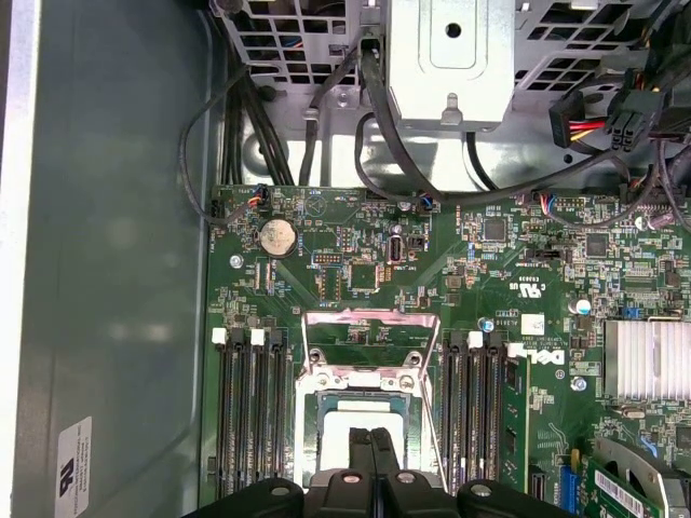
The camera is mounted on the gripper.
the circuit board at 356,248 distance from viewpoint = 24 cm.
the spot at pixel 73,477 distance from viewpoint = 13 cm.
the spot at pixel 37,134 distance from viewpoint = 11 cm.
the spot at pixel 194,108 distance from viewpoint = 22 cm.
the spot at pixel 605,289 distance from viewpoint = 24 cm.
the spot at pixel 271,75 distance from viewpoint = 24 cm.
